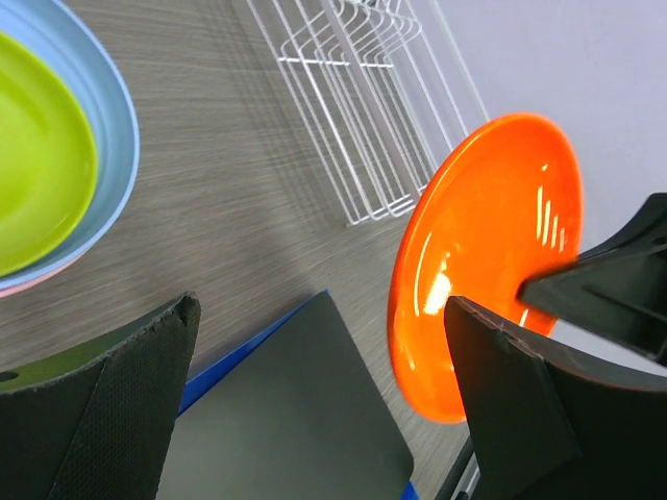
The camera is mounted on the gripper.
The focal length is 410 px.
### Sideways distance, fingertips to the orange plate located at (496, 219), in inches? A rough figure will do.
Approximately 3 in to the right.

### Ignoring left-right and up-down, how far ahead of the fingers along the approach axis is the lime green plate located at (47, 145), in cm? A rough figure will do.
12 cm or so.

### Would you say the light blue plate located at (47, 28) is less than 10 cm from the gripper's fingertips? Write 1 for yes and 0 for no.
0

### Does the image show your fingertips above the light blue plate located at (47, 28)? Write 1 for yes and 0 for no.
0.

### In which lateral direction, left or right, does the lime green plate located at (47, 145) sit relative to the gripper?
The answer is left.

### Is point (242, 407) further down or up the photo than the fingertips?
In the photo, point (242, 407) appears further down.

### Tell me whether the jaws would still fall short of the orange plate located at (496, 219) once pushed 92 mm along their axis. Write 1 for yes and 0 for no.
0

